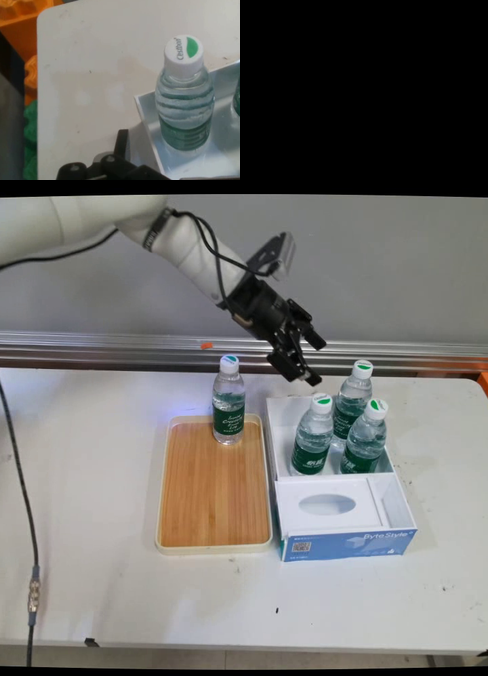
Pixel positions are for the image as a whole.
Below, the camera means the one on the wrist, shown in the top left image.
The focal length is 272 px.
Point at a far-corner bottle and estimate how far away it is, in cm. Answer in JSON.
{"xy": [184, 102], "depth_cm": 25.6}
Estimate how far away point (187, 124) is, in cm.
27.5
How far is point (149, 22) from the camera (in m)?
0.505
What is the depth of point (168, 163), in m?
0.356
